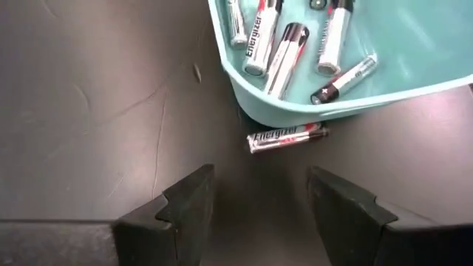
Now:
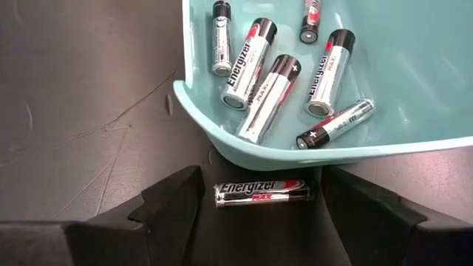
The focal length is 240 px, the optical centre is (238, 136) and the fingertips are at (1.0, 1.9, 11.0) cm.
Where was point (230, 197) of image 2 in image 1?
[262, 143]
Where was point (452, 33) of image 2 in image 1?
out of view
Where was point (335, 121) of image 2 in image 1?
[343, 77]
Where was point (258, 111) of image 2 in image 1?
[275, 76]
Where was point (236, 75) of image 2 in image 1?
[252, 47]
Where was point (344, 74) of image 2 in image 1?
[347, 34]
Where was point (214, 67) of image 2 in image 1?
[232, 42]
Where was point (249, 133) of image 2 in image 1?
[270, 95]
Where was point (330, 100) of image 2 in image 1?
[337, 60]
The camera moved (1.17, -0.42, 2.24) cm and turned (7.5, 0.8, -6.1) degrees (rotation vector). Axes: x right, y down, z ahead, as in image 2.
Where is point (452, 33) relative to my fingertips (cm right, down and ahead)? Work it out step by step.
Same point in image 1: out of view, so can't triangulate
Estimated depth ≈ 9.4 cm
Right of the camera = (x − centre x) × depth ÷ focal length = (452 − 238) × 9.4 ÷ 240 = 8.4 cm
Down from the camera = (y − centre y) × depth ÷ focal length = (33 − 136) × 9.4 ÷ 240 = -4.0 cm
Offset = (right, down, depth) − fingertips = (8.4, -4.0, 9.4) − (1.0, 1.9, 11.0) = (7.4, -5.9, -1.6) cm
Would closing now pinch that exact spot? no
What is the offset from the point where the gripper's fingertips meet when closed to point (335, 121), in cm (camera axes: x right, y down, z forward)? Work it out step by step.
Same point in image 1: (343, 77)
Lens distortion: small
Corrected for the turn = (343, 77) rotated by (-7.5, -0.8, 6.1) degrees = (341, 121)
Shift in x = 341 − 335 = 6 px, too small to triangulate
Estimated depth ≈ 11.2 cm
Right of the camera = (x − centre x) × depth ÷ focal length = (335 − 238) × 11.2 ÷ 240 = 4.5 cm
Down from the camera = (y − centre y) × depth ÷ focal length = (121 − 136) × 11.2 ÷ 240 = -0.7 cm
Offset = (right, down, depth) − fingertips = (4.5, -0.7, 11.2) − (1.0, 1.9, 11.0) = (3.5, -2.6, 0.2) cm
Would closing now pinch that exact spot? no
